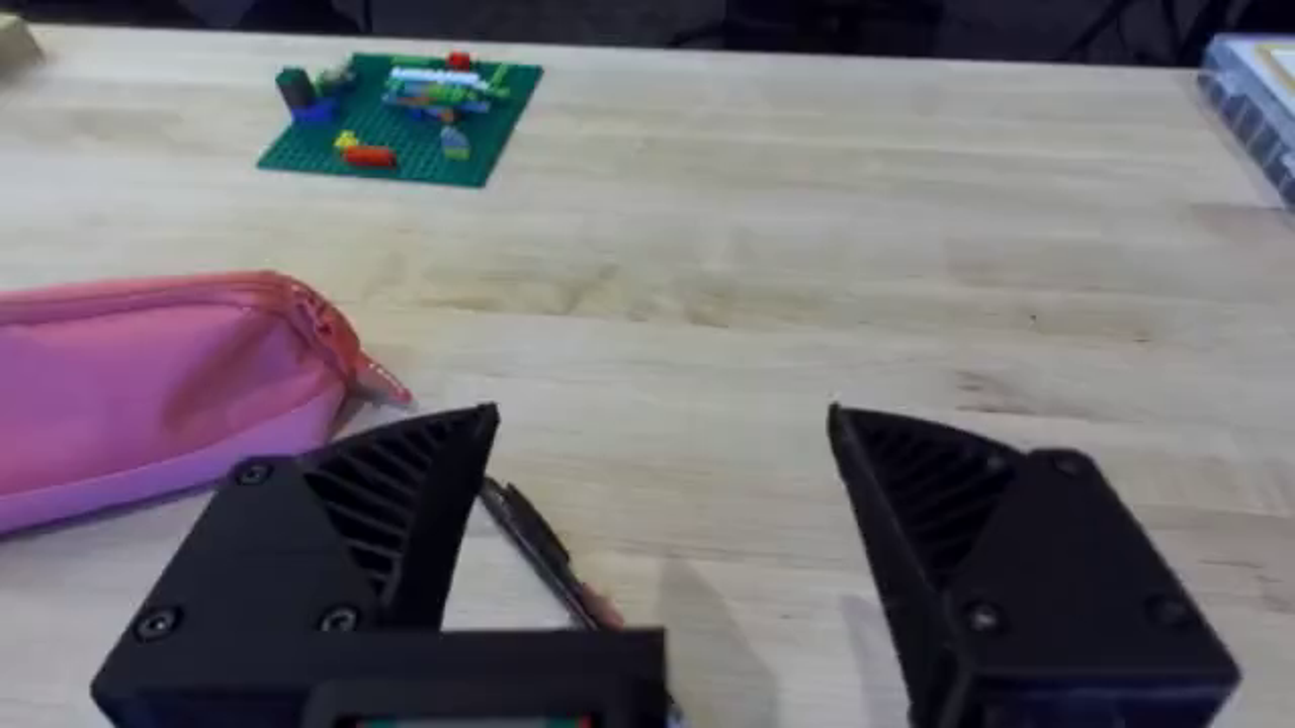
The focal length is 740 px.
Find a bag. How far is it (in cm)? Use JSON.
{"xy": [173, 375], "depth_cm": 30.2}
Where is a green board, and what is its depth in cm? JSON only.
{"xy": [385, 124], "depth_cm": 53.3}
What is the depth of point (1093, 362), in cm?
38.4
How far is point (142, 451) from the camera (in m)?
0.311
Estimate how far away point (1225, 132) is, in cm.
52.3
